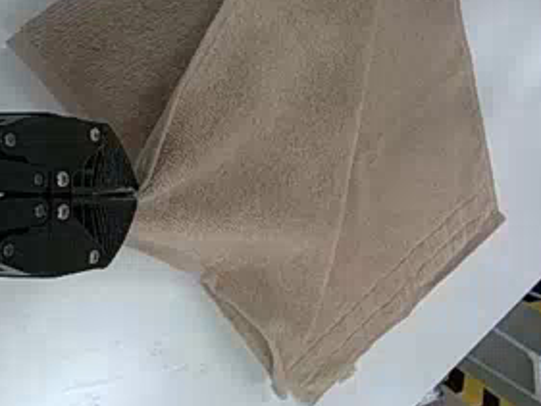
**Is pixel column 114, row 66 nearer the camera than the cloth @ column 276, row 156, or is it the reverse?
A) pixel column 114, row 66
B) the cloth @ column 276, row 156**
A

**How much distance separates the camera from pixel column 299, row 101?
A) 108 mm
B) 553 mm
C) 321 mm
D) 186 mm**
C

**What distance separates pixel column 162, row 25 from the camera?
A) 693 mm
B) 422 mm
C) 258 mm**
C

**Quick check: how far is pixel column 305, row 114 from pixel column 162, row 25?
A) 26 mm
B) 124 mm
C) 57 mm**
B

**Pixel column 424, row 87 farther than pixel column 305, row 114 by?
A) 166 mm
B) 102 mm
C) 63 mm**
C

